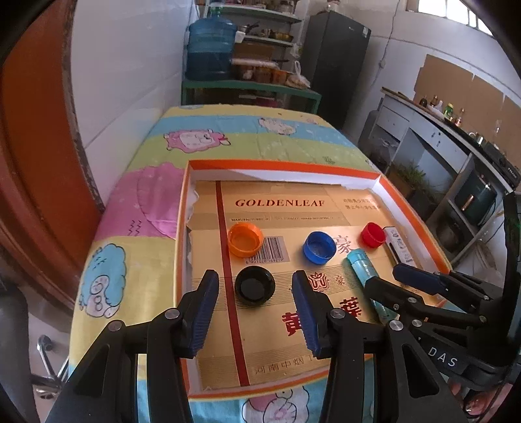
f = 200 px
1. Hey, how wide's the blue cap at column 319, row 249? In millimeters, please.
31 mm.
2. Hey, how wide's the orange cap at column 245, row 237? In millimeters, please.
31 mm.
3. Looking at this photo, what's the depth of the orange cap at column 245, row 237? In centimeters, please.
17.7 cm.
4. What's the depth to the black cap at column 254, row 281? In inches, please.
5.9 in.
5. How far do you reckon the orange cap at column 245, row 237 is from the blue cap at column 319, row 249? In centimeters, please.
7.3 cm.
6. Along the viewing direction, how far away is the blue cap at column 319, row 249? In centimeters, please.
18.8 cm.
